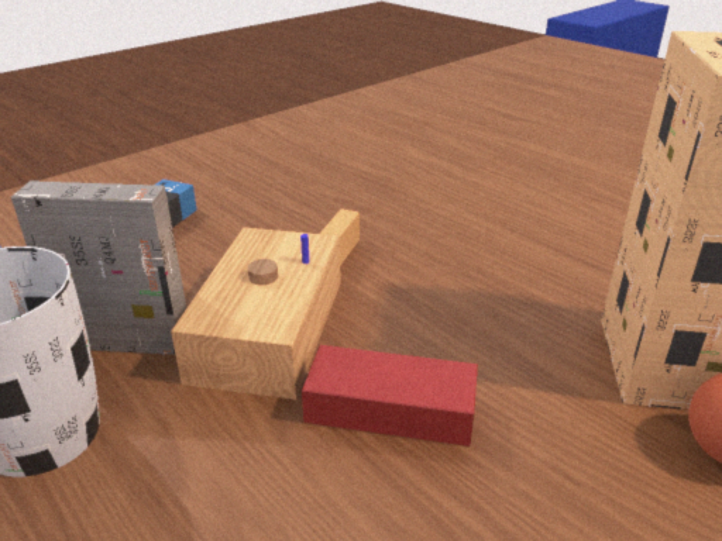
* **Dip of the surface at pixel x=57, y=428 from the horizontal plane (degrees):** 84
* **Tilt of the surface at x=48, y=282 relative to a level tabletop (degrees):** 89
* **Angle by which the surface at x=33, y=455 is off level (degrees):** 83
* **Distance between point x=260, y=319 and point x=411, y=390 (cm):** 11.2
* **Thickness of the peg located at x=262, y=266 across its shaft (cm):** 2.1
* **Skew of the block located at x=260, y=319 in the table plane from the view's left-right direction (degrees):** 79
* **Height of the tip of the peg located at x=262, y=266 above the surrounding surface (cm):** 0.9
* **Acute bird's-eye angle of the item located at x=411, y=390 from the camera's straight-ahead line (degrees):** 79
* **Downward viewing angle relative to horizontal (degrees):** 33
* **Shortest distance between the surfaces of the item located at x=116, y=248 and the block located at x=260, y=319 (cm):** 1.2
